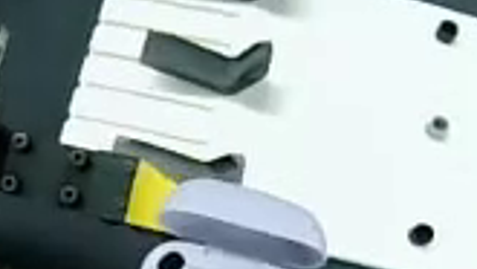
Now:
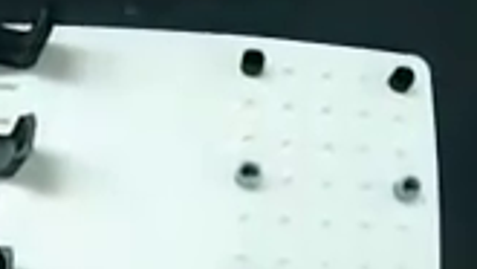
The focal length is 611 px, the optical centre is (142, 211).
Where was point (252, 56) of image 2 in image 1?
[447, 26]
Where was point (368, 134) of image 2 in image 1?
out of view
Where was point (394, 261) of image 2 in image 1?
out of view
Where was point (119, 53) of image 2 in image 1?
[332, 1]
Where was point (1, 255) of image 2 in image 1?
[233, 163]
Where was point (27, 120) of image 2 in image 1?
[264, 46]
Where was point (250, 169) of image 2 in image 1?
[439, 123]
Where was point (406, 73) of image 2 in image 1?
out of view
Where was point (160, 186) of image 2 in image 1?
[362, 124]
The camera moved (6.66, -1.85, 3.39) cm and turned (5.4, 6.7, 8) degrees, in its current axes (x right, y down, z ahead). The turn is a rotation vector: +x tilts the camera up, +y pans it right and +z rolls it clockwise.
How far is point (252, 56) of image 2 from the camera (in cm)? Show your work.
Same point in image 1: (447, 26)
Lens distortion: too large to triangulate
Depth ≈ 30.0 cm
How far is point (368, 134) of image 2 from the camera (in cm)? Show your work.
Same point in image 1: out of view, so can't triangulate
Depth ≈ 29.3 cm
